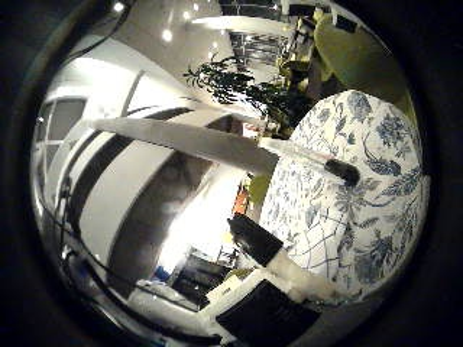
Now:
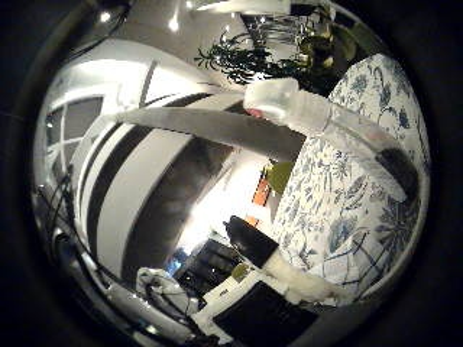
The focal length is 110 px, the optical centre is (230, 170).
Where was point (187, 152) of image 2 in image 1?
[168, 165]
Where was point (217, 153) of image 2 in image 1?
[197, 167]
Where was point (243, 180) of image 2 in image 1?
[221, 194]
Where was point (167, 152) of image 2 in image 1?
[148, 165]
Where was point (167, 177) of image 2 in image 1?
[148, 189]
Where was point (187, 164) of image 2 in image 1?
[168, 177]
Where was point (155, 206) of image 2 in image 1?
[135, 220]
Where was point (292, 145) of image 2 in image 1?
[268, 161]
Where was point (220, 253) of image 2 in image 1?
[203, 269]
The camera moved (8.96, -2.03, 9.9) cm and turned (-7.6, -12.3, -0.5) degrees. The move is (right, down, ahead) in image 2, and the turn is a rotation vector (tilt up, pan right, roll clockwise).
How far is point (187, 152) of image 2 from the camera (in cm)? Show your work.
In image 1: (168, 165)
Lens distortion: too large to triangulate
Depth by eye: about 207.4 cm
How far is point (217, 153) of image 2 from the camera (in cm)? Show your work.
In image 1: (197, 167)
Lens distortion: small
Corrected for the turn = (197, 167) rotated by (7.6, 12.3, 0.5) degrees = (221, 152)
Shift in x = 221 - 217 = 4 px, too small to triangulate
Depth by eye: about 312.2 cm
